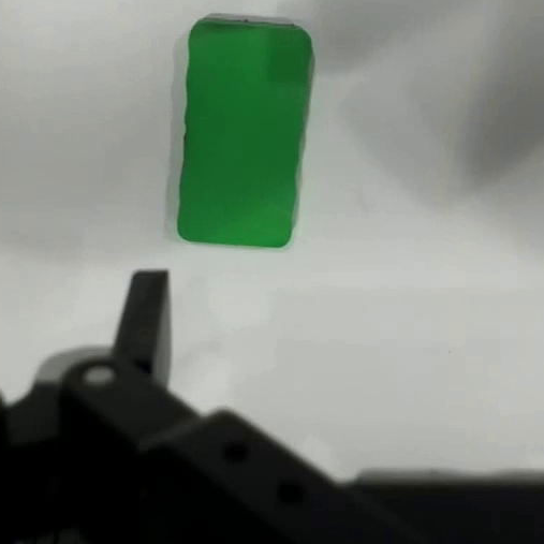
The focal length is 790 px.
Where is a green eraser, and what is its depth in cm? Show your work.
Location: (247, 56)
Edge pixels: (236, 245), (253, 21)
Size in the image = √((253 − 236)² + (245 − 21)²) = 225 px
Real size ≈ 10.4 cm
Depth = focal length × real size ÷ size in the image = 790 × 10.4 ÷ 225 = 36.5 cm
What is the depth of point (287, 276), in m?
0.401
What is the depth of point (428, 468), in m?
0.436
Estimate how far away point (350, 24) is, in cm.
36.2
